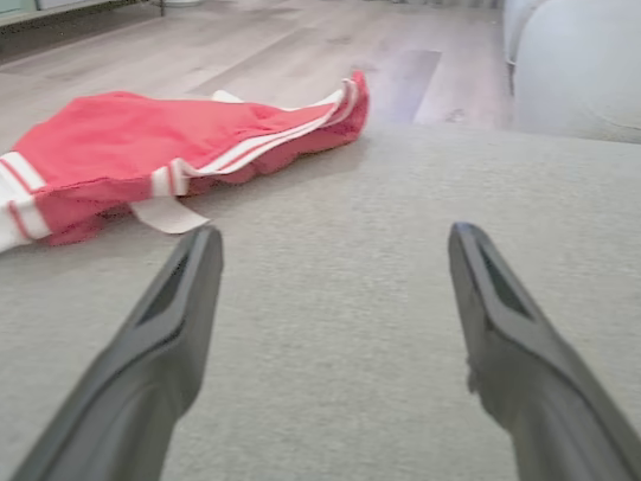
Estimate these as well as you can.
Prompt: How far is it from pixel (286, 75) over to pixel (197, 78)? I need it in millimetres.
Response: Roughly 307 mm in a straight line.

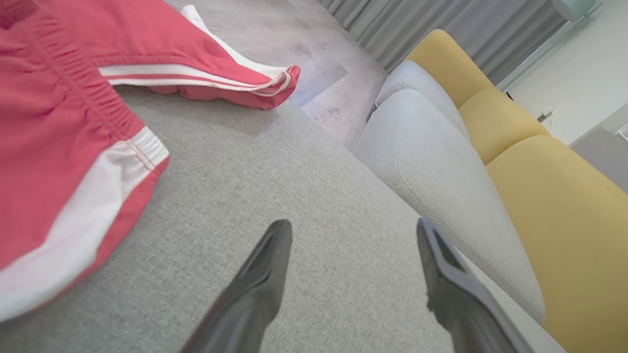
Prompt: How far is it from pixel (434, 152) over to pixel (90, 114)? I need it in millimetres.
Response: Roughly 806 mm in a straight line.

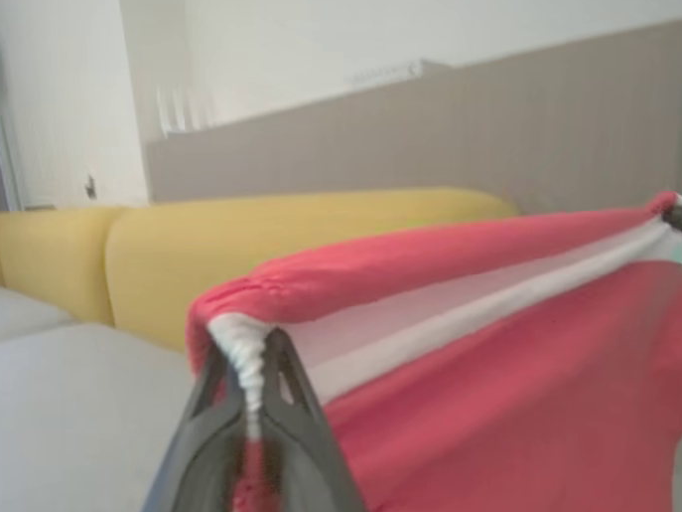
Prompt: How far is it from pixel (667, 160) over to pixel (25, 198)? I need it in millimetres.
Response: Roughly 2996 mm in a straight line.

